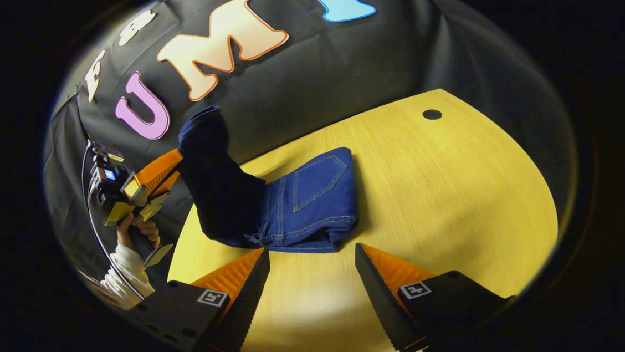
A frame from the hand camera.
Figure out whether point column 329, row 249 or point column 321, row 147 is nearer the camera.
point column 329, row 249

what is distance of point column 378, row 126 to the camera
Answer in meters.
roughly 0.465 m

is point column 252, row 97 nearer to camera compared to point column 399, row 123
no

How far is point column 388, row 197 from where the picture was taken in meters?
roughly 0.309 m

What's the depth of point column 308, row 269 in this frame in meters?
roughly 0.284 m

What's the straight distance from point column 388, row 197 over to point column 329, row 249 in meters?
roughly 0.153 m

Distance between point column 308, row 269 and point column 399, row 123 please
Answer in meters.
roughly 0.455 m

